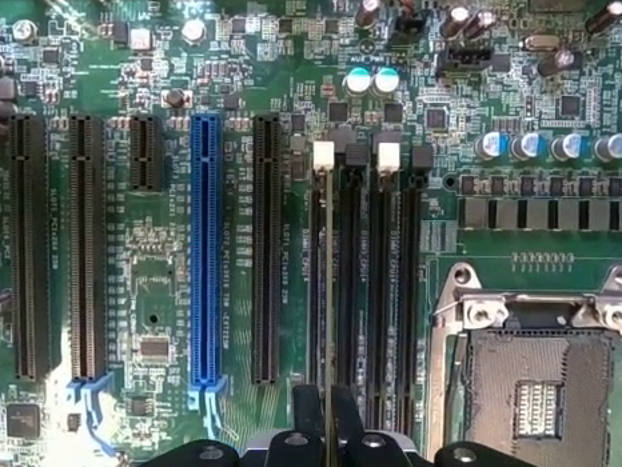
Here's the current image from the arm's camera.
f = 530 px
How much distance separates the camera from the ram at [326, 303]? Depth: 18.0 centimeters.
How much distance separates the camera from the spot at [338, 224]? Depth: 18.1 centimeters.
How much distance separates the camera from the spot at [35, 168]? Depth: 17.2 centimeters.
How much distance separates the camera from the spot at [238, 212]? Depth: 18.2 centimeters.
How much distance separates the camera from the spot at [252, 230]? Depth: 18.0 centimeters.
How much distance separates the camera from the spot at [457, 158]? Depth: 18.4 centimeters.
